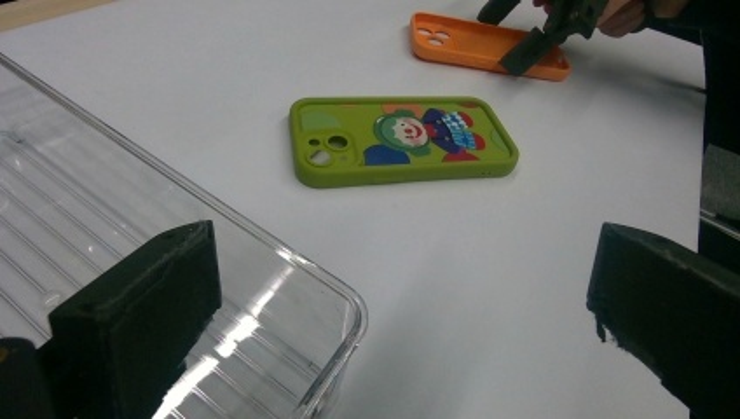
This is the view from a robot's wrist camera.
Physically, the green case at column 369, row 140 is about 15.0 centimetres in length.
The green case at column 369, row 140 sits 24.8 centimetres from the camera.
